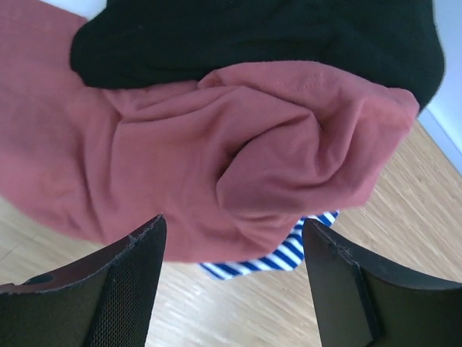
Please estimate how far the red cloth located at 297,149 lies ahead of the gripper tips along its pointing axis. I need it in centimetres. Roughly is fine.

about 4 centimetres

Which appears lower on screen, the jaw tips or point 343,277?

point 343,277

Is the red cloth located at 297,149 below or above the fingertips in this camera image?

above

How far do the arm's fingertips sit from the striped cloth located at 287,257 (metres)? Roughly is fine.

about 0.09 metres

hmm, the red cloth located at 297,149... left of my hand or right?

right

